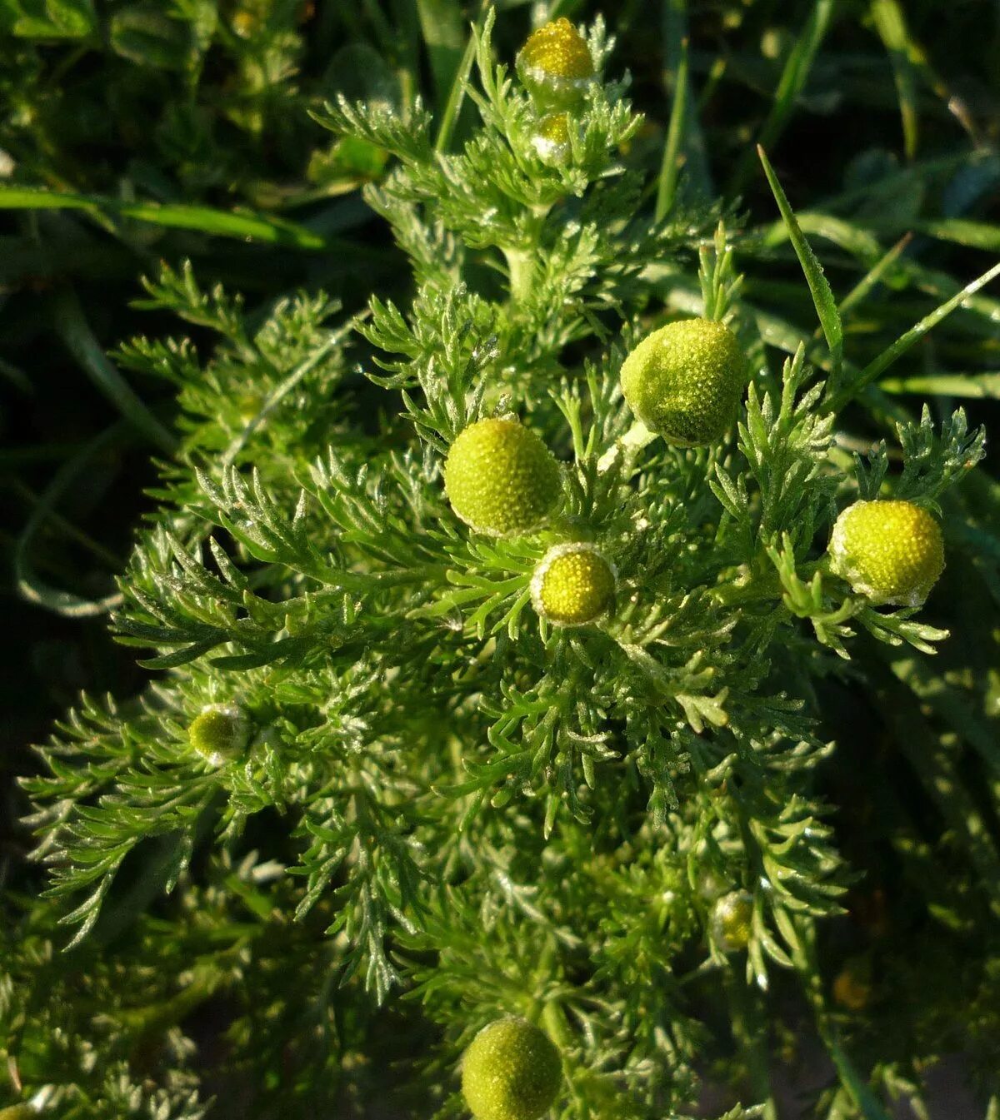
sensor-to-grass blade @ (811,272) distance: 0.109 m.
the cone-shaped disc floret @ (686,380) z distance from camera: 0.101 m.
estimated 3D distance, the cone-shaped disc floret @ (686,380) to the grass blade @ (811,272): 0.015 m.
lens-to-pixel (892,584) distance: 0.097 m.
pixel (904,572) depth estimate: 0.097 m.
